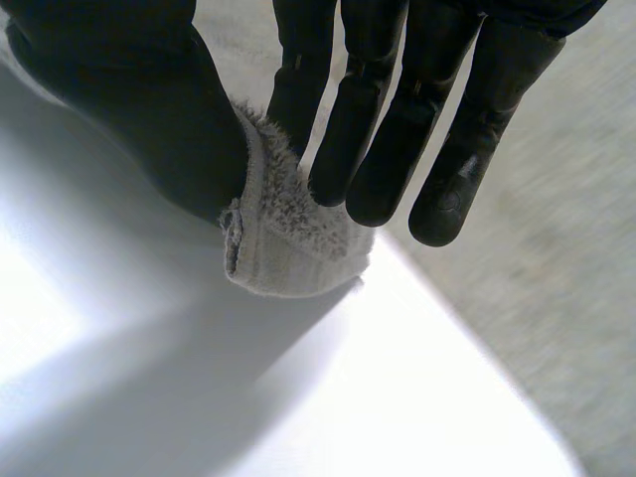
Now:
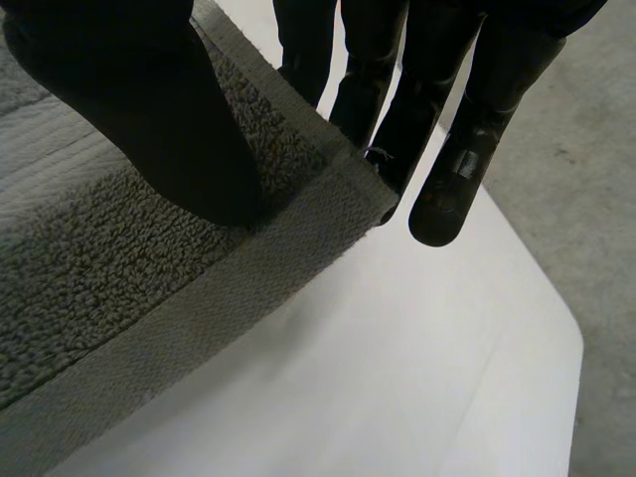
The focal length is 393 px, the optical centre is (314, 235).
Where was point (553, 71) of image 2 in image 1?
[498, 196]
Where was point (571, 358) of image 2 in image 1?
out of view
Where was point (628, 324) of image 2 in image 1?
[625, 452]
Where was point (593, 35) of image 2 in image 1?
[528, 166]
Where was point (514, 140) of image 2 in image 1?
[472, 261]
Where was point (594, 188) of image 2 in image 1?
[558, 306]
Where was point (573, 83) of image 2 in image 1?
[519, 208]
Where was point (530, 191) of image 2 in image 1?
[496, 311]
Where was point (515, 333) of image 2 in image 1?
out of view
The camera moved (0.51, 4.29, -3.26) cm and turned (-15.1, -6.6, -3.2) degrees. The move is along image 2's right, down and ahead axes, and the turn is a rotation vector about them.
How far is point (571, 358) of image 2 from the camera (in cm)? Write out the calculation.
In image 1: out of view, so can't triangulate
Depth by eye ≈ 51.8 cm
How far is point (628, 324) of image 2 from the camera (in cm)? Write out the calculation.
In image 1: (625, 452)
Lens distortion: small
With the camera's turn undone = (625, 452) rotated by (15.1, 6.6, 3.2) degrees = (654, 363)
Shift in y = 363 − 324 = 39 px
Pixels from centre = 363 − 235 = 128 px
Depth = (focal length × move down − pixels from centre × move ahead) / shift = (393 × 4.29 − 128 × (-3.26)) / 39 = (1685.97 − (-417.28)) / 39 = 2103.25 / 39 = 53.9 cm
